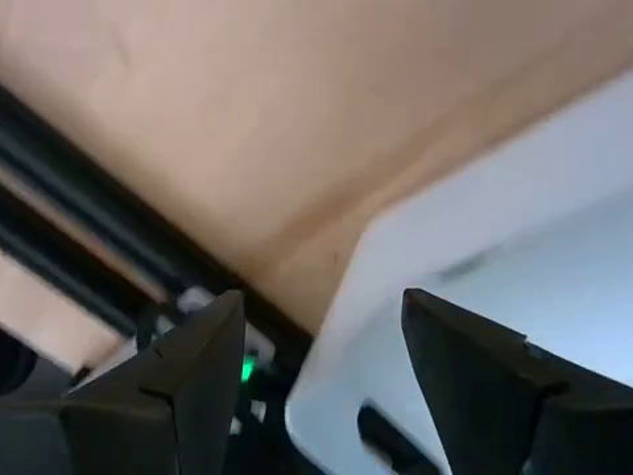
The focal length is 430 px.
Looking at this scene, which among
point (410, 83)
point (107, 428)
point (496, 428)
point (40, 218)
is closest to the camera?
point (107, 428)

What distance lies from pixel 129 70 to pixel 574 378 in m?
0.151

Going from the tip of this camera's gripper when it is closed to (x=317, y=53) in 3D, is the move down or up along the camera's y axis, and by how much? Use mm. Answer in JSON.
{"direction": "up", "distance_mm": 76}

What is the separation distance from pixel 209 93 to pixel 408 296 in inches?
3.72

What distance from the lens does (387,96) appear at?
5.29 inches

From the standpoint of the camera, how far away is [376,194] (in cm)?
15.5

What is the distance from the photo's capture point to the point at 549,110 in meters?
0.128

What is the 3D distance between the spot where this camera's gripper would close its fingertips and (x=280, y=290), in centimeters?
8.5

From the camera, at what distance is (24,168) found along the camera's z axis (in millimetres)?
161

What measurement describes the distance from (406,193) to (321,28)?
0.200 ft

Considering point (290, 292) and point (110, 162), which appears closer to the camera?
point (110, 162)

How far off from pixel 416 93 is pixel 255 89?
0.051 meters

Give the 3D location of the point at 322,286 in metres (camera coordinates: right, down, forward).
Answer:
(0.002, 0.021, 0.186)

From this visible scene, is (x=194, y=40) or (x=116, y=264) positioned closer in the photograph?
(x=194, y=40)

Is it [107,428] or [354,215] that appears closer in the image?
[107,428]

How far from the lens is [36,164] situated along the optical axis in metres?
0.160

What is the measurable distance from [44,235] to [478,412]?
179 mm

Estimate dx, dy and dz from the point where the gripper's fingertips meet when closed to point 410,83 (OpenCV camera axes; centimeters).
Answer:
(2.7, -6.6, 2.1)

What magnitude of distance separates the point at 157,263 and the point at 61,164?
0.054 m

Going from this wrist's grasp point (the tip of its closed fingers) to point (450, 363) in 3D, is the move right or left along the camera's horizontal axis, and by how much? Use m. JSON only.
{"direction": "right", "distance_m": 0.024}

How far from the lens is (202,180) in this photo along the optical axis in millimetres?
165

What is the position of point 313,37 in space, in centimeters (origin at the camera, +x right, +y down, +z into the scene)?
(-0.1, -5.9, 12.8)

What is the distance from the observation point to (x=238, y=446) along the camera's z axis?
176 mm

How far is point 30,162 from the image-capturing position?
16.0 cm

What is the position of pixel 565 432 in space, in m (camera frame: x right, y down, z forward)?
(0.031, 0.024, 0.055)

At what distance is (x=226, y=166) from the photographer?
15.9 cm

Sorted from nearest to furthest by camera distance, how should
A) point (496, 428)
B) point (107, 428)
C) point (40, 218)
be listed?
point (107, 428), point (496, 428), point (40, 218)
